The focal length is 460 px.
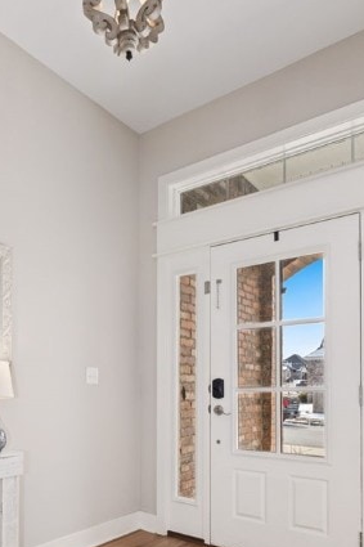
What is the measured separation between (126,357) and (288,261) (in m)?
1.41

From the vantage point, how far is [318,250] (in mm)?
3025

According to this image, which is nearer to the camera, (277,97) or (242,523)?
(242,523)

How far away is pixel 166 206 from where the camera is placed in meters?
3.78

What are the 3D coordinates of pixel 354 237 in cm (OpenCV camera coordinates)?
(100, -18, 290)

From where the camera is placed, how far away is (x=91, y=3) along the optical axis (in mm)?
1655

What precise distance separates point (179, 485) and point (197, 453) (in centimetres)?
32

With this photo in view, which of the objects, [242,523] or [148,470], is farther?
[148,470]

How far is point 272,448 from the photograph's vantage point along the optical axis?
2929 millimetres

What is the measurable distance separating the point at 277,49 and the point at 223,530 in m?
3.19

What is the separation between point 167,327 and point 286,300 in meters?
0.95

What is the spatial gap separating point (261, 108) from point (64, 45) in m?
1.36

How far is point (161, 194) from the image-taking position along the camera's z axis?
151 inches

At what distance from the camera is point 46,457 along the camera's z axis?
2722mm

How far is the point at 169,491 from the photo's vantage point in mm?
3291

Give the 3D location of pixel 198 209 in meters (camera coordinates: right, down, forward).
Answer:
(0.11, -0.45, 3.63)

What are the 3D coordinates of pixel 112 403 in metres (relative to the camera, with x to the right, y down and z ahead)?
(-0.53, 1.00, 3.36)

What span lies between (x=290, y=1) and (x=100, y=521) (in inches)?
136

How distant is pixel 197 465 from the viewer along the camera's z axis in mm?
3207

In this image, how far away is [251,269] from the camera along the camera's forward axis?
10.8ft

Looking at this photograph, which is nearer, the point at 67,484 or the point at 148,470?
the point at 67,484
